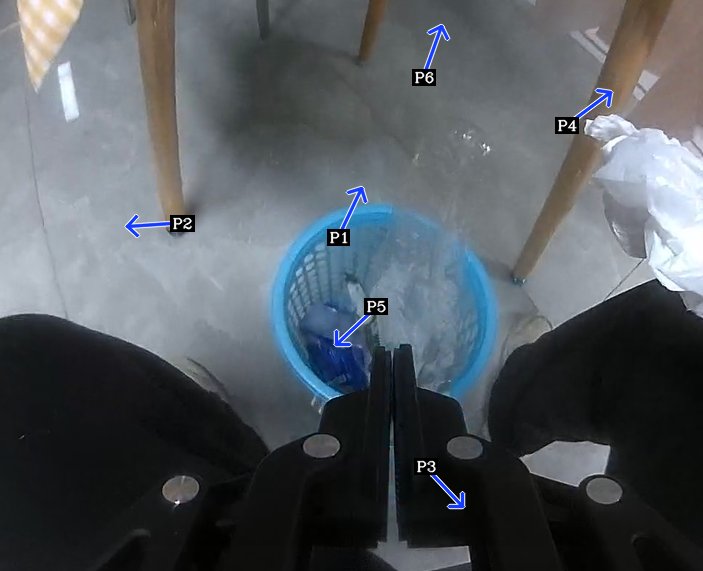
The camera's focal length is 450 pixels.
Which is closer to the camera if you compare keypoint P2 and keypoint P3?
keypoint P3
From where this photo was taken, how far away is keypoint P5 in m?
0.588
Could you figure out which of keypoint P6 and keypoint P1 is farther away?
keypoint P6
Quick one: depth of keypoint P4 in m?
0.373
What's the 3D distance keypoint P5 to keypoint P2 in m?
0.468
